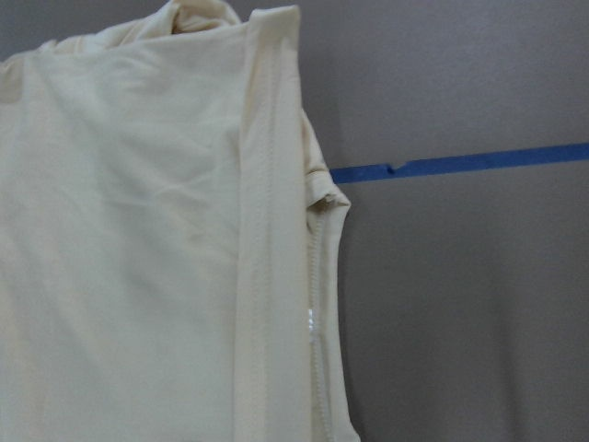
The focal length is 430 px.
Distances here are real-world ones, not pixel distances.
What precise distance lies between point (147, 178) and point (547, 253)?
244 mm

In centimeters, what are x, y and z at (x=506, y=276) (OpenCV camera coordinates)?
(11.9, 3.2, 24.0)

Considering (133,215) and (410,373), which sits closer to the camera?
(410,373)

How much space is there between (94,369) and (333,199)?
0.606 ft

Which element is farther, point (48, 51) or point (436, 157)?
point (48, 51)

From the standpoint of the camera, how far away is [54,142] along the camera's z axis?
304 mm

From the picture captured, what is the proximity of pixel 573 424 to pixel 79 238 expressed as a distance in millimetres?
312

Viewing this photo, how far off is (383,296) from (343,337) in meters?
0.034

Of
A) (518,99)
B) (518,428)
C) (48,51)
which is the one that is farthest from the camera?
(48,51)

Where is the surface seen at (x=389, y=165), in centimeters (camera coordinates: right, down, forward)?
(5.8, -3.3, 26.2)

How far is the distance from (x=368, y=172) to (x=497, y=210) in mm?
77

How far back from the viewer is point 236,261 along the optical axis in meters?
0.262

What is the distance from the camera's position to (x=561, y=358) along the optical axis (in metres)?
0.228

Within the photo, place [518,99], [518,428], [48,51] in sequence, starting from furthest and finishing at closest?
1. [48,51]
2. [518,99]
3. [518,428]

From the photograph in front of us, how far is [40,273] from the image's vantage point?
28.6 cm

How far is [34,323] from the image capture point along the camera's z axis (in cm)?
28.0

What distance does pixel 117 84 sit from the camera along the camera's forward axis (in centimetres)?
29.8

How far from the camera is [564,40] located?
0.255m

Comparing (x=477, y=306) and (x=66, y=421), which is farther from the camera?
(x=66, y=421)

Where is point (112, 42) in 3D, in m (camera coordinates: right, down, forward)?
(-0.134, -0.130, 0.312)

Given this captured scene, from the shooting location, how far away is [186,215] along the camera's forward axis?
0.270m

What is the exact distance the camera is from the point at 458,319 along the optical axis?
241mm

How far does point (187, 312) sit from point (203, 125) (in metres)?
0.119
